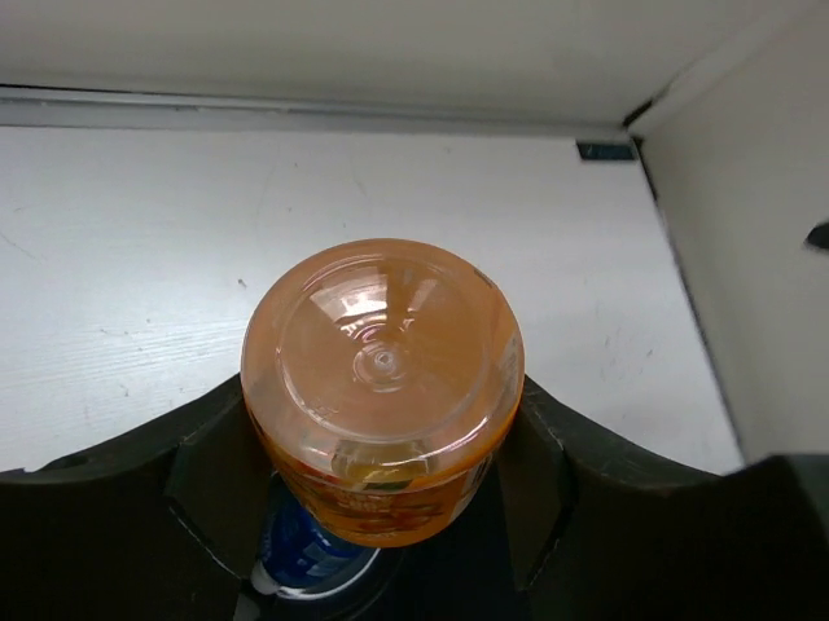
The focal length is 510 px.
1. How far would the fingers have to move in a straight line to touch the bottle near (384, 352)? No need to be exact.
Around 0.04 meters
